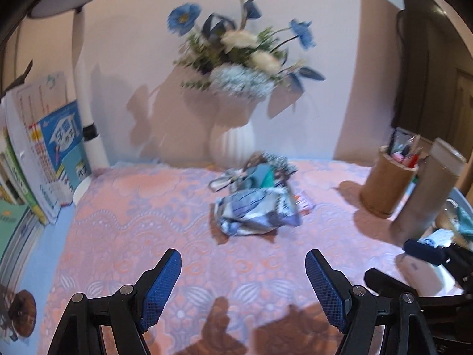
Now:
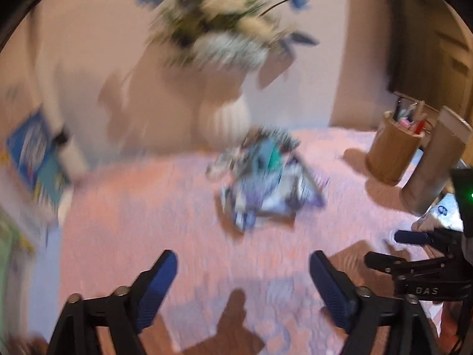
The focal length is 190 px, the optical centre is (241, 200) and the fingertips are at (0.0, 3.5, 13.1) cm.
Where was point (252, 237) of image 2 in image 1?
[234, 244]
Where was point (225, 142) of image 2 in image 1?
[230, 162]
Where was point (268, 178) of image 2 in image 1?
[255, 194]
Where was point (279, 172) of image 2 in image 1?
[265, 190]
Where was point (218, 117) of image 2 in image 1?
[225, 139]
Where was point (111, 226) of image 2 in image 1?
[118, 216]
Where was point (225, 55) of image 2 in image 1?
[237, 84]
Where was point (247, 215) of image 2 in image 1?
[232, 223]
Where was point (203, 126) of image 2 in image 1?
[213, 145]
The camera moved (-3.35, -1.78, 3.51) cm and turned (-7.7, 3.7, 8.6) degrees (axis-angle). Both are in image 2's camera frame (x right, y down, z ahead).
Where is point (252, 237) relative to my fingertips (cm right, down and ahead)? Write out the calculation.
In image 1: (234, 244)
Lens distortion: small
Without the rotation = (234, 244) rotated by (7.7, -3.7, -8.6) degrees = (227, 219)
Shift in x = 227 - 252 = -25 px
Pixels from centre = 227 - 241 = -14 px
Depth = (focal length · move right - pixels from centre · move ahead) / shift = (190 · (-3.35) - (-14) · 3.51) / (-25) = (-636.5 - (-49.14)) / (-25) = -587.36 / (-25) = 23.5 cm
Right of the camera = (x - centre x) · depth / focal length = (252 - 241) · 23.5 / 190 = 1.4 cm
Down from the camera = (y - centre y) · depth / focal length = (237 - 200) · 23.5 / 190 = 4.6 cm
Offset = (right, down, depth) - fingertips = (1.4, 4.6, 23.5) - (0.0, 3.5, 13.1) = (1.4, 1.1, 10.4) cm
Between the fingers? no
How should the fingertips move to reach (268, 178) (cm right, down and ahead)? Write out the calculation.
In image 1: (255, 194)
Lens distortion: small
Without the rotation = (255, 194) rotated by (7.7, -3.7, -8.6) degrees = (240, 167)
Shift in x = 240 - 268 = -28 px
Pixels from centre = 240 - 241 = -1 px
Depth = (focal length · move right - pixels from centre · move ahead) / shift = (190 · (-3.35) - (-1) · 3.51) / (-28) = (-636.5 - (-3.51)) / (-28) = -632.99 / (-28) = 22.6 cm
Right of the camera = (x - centre x) · depth / focal length = (268 - 241) · 22.6 / 190 = 3.2 cm
Down from the camera = (y - centre y) · depth / focal length = (178 - 200) · 22.6 / 190 = -2.6 cm
Offset = (right, down, depth) - fingertips = (3.2, -2.6, 22.6) - (0.0, 3.5, 13.1) = (3.2, -6.1, 9.5) cm
Between the fingers? no
